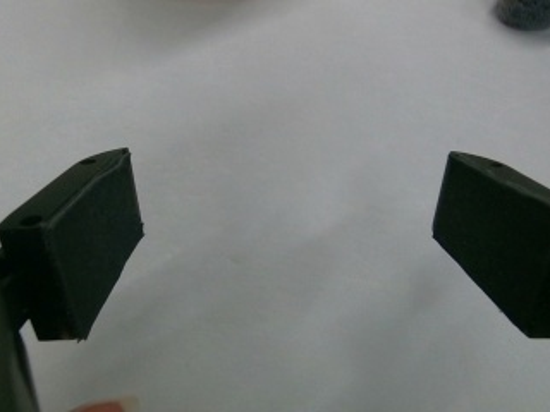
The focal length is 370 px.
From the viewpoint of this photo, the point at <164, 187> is 13.5 centimeters away.
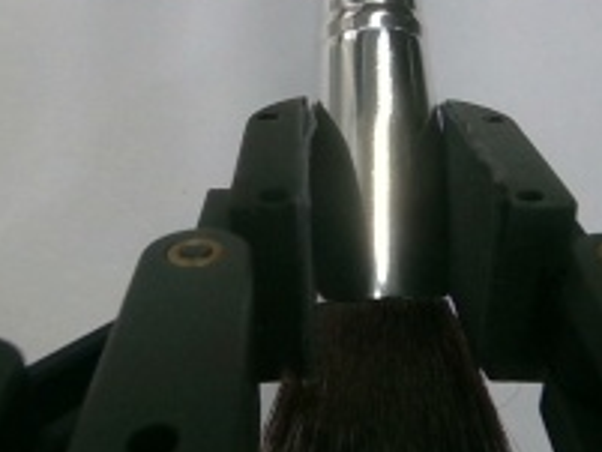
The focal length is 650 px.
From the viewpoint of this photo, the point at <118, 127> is 16.0 centimeters away.
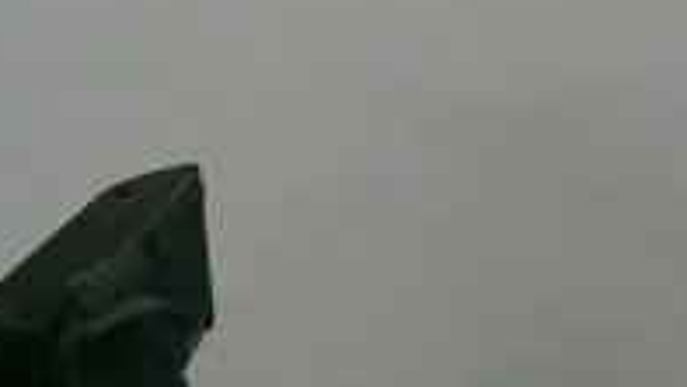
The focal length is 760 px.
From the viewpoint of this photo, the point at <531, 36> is 20.4 centimeters away.
